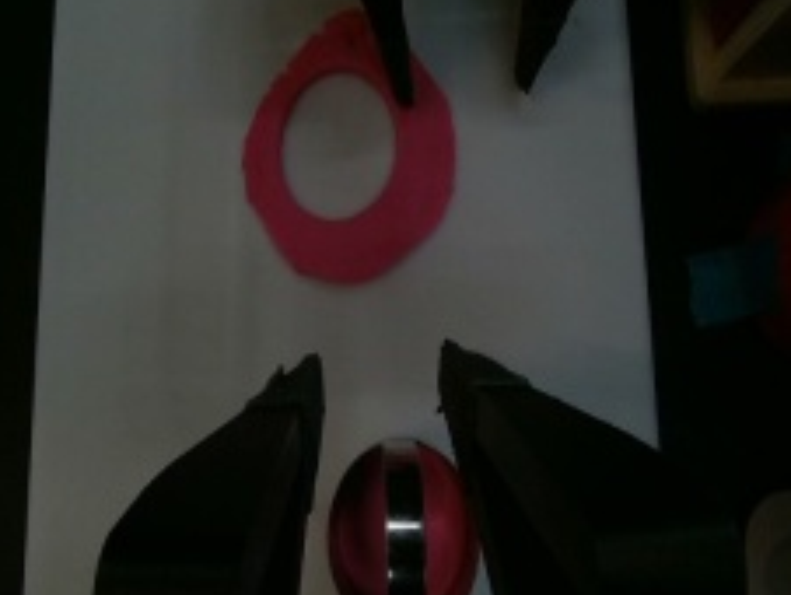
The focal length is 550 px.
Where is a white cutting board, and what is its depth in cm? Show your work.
Location: (166, 306)
Opposite edges: (45, 308), (647, 316)
Apparent span = sqrt((647 - 45)**2 + (316 - 308)**2) = 602 px
Physical span ~ 24.9 cm
Distance = focal length * physical span / apparent span = 550 * 24.9 / 602 = 22.7 cm
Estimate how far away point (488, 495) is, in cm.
11.9
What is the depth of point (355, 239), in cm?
22.7
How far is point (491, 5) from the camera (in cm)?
23.9
